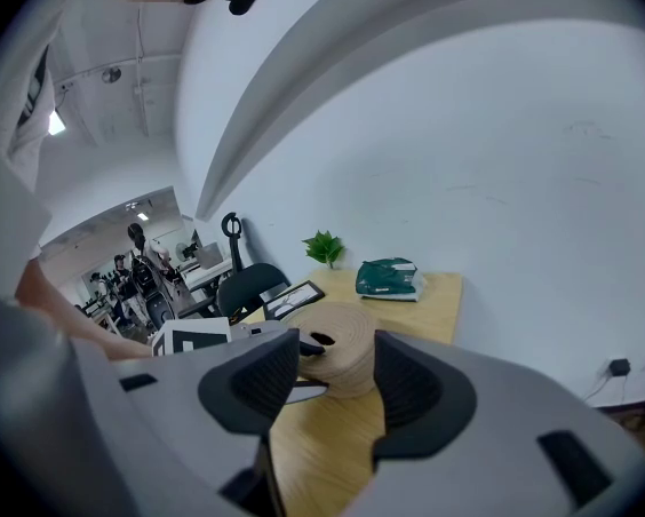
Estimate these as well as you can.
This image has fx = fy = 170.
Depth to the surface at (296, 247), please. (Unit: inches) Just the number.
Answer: 37
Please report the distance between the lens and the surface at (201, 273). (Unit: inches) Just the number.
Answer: 70
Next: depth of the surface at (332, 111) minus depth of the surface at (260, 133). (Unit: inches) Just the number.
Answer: -11
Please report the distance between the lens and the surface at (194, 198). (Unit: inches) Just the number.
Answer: 73
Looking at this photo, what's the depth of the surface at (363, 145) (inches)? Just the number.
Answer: 17
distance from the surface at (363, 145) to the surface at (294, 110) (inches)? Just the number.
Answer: 14
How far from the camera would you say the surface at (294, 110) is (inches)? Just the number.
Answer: 21
